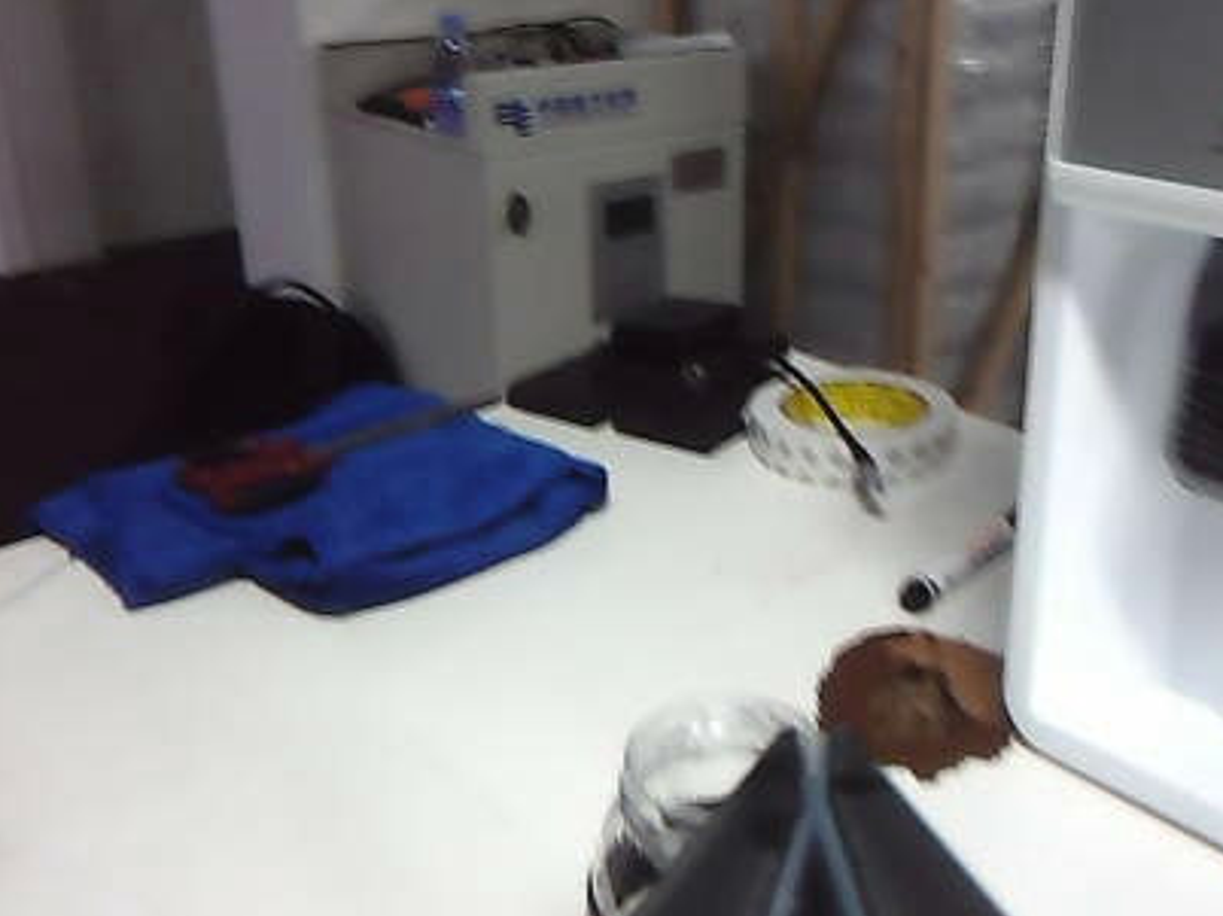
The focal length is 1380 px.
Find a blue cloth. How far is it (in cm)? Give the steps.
Pixel: (415, 512)
Endpoints: (83, 559), (604, 486)
Apparent span = sqrt((604 - 83)^2 + (559 - 486)^2) = 526 px
Physical span ≈ 24.2 cm
Distance = focal length * physical span / apparent span = 1380 * 24.2 / 526 = 63.5 cm
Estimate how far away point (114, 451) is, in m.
2.54
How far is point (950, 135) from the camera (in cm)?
251.8
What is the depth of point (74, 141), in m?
3.50
